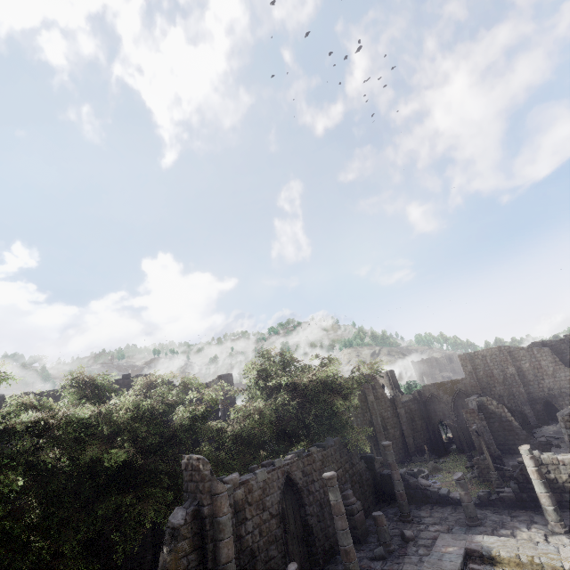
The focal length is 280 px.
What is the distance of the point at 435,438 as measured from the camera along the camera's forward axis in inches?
1727

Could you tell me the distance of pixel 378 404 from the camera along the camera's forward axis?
43125 mm

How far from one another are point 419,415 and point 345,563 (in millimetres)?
39696

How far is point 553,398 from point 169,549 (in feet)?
161

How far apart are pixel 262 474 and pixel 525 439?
34.4 metres

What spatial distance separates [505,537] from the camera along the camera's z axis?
42.6ft

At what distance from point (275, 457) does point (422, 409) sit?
35.6 m

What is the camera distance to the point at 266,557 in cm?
1147

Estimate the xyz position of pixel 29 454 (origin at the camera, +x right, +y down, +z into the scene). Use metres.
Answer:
(-8.81, 5.86, 9.84)

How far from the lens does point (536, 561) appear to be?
10766 millimetres

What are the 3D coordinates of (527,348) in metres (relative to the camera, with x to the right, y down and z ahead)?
(34.49, 9.05, 40.50)

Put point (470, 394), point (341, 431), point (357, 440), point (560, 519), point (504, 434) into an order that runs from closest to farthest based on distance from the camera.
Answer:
point (560, 519), point (357, 440), point (341, 431), point (504, 434), point (470, 394)

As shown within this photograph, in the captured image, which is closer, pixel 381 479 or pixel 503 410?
pixel 381 479

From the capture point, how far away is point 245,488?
11859 mm

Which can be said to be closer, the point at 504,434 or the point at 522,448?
the point at 522,448

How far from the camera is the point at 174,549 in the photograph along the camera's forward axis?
912cm

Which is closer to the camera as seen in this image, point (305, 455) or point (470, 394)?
point (305, 455)

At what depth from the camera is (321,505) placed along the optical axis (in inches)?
586

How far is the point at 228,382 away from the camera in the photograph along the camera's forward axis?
107 ft

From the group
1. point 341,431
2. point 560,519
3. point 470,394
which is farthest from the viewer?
point 470,394

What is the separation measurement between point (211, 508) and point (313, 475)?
6942 mm

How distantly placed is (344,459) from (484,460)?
16.6m

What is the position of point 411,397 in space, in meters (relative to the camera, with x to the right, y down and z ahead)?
(21.17, 18.79, 47.53)
